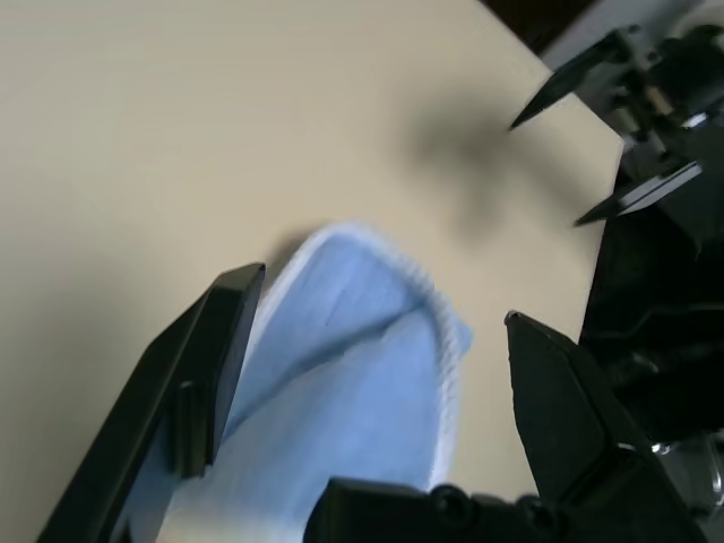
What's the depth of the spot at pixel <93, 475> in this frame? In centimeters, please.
6.1 centimeters
